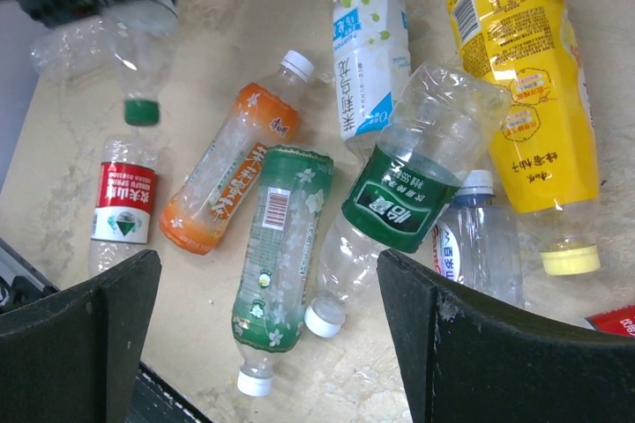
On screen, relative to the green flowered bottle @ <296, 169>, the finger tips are lower.
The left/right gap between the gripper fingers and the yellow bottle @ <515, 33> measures 159 mm right.
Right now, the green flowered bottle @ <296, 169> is 177 mm from the gripper tips.
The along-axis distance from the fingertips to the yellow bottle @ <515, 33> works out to 162 mm.
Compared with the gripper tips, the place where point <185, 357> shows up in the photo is lower.
